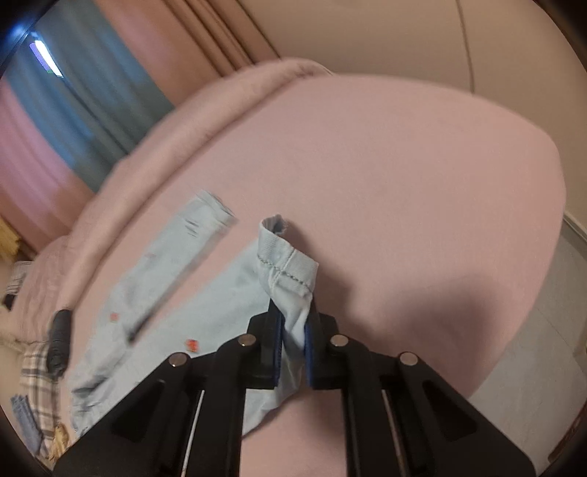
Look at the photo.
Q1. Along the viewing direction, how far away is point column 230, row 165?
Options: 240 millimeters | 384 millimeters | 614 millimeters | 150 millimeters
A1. 384 millimeters

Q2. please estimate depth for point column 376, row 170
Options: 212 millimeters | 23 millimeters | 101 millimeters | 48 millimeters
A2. 212 millimeters

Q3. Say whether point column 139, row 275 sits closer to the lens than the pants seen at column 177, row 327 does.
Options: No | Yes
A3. No

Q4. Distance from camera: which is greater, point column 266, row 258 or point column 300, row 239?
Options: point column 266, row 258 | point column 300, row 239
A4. point column 300, row 239

